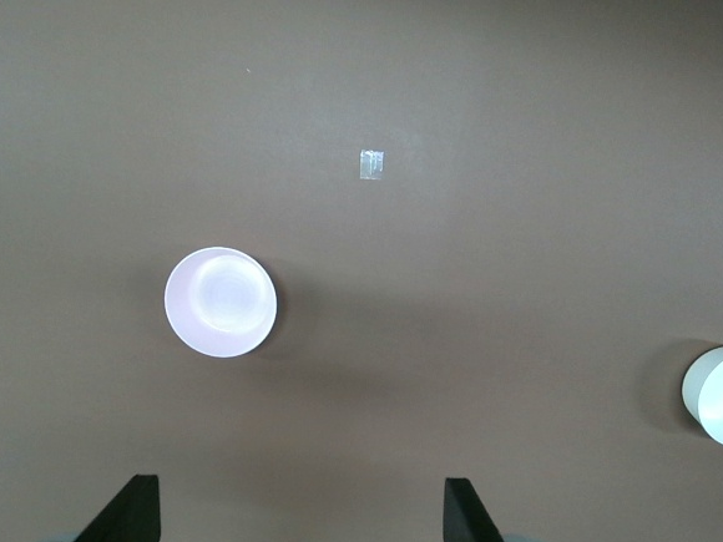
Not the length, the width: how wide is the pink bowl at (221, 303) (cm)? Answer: My estimate is 12.5 cm.
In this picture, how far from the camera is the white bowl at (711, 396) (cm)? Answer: Estimated at 54.4 cm.
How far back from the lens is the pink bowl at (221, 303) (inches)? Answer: The camera is 21.9 in from the pink bowl at (221, 303).
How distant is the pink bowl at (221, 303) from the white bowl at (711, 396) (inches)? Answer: Straight line: 22.4 in.
